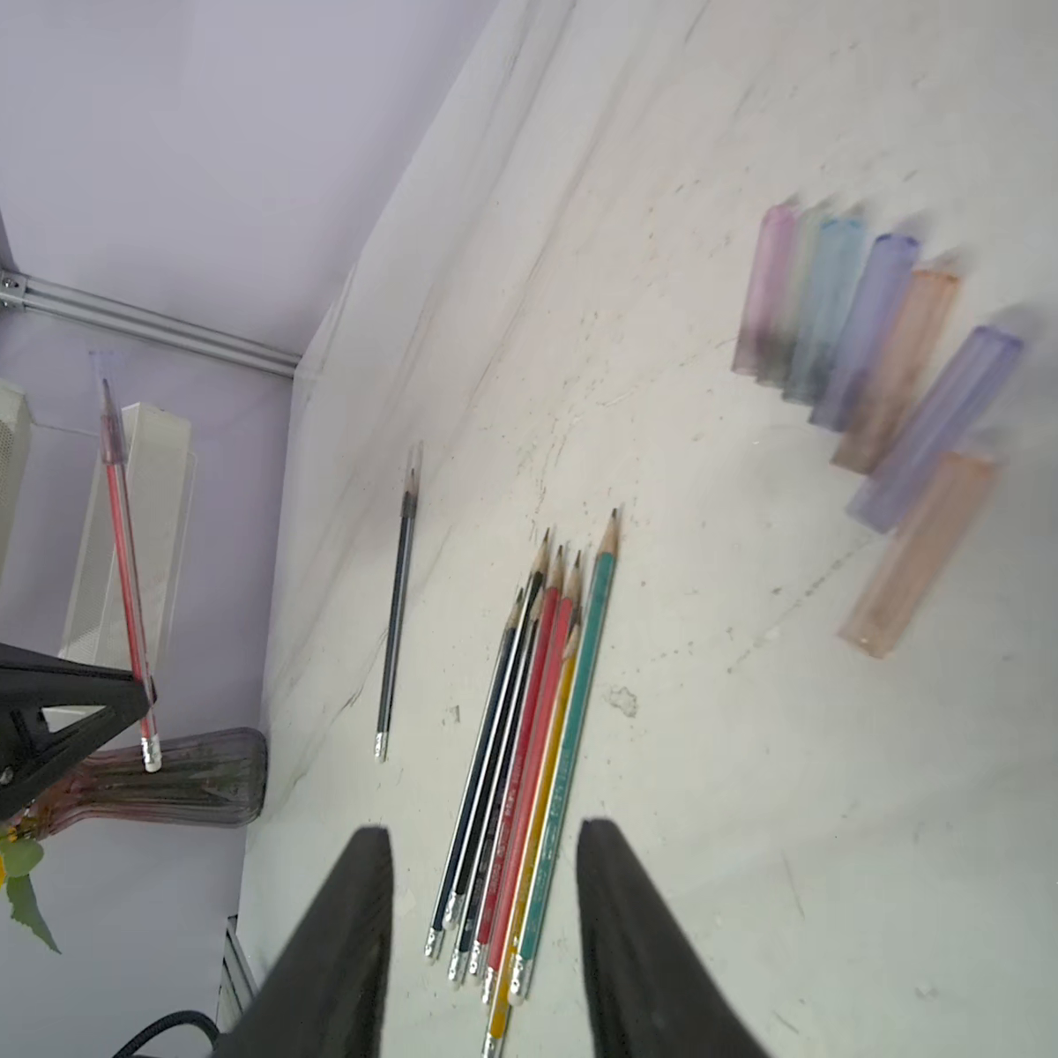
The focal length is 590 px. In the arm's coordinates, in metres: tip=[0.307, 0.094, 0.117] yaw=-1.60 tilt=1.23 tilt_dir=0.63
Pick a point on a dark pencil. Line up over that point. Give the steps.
Dark pencil: at (408, 504)
Going straight down, the gripper lands at: (855, 829)
Error right in the picture ~ -0.260 m
Error up in the picture ~ 0.168 m
Picture right, in the arm's axes = (cos(yaw), sin(yaw)) = (cos(-1.60), sin(-1.60)) = (-0.029, -1.000)
Picture up, in the arm's axes = (-sin(yaw), cos(yaw)) = (1.000, -0.029)
Move = error right * picture right + error up * picture up = -0.260 * (-0.029, -1.000) + 0.168 * (1.000, -0.029) = (0.176, 0.255) m
Target = tip + move = (0.307, 0.094) + (0.176, 0.255) = (0.483, 0.349) m
Length of the move = sqrt(0.176**2 + 0.255**2) = 0.310 m
Lined up before moving (within 0.02 m)? 0.310 >= 0.02, so no
